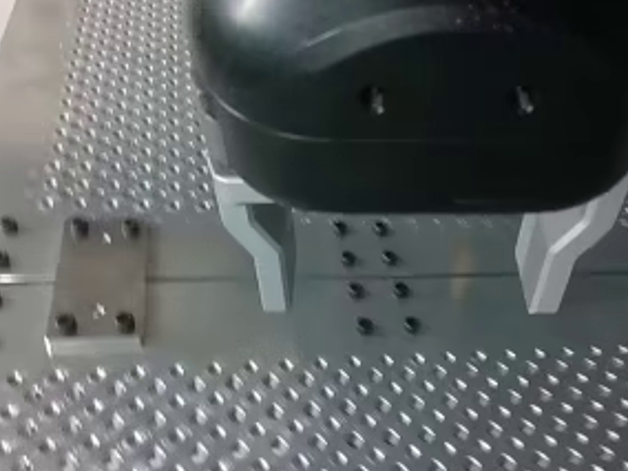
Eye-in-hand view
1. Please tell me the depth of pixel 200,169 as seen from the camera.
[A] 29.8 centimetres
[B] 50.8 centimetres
B
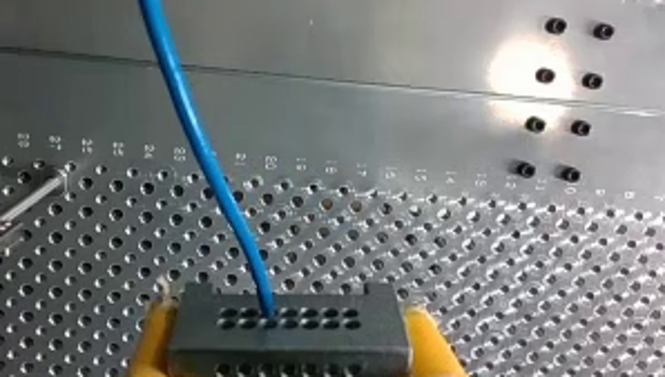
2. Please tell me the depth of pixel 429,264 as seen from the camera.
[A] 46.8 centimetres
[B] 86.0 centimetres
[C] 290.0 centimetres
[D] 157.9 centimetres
A
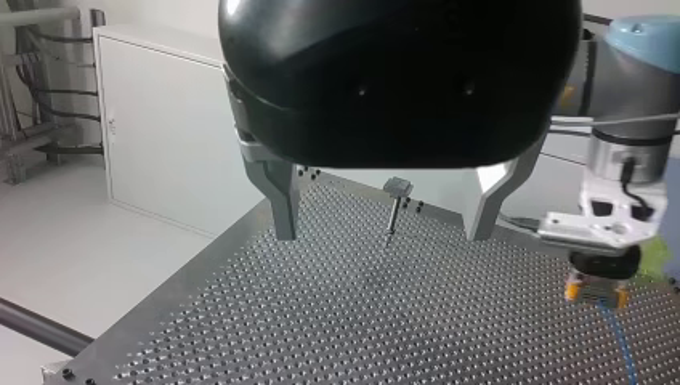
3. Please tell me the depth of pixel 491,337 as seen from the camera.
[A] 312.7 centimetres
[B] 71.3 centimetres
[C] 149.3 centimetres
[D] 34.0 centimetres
B
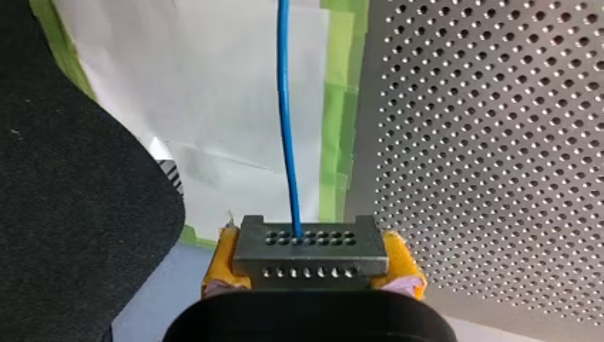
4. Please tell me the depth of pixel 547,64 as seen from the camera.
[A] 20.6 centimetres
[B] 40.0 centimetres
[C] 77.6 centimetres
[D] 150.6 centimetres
B
